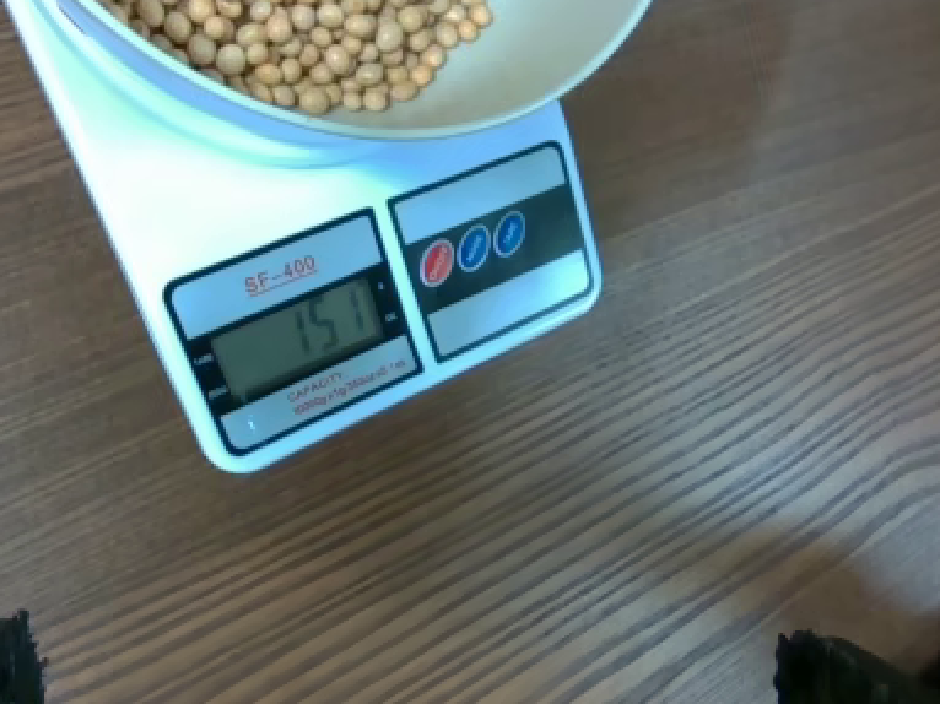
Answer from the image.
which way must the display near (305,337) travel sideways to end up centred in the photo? right
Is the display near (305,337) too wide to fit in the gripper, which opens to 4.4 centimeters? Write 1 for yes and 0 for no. 0
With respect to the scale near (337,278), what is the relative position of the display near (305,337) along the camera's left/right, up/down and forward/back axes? 1.0 centimeters left / 1.8 centimeters down / 0.0 centimeters forward
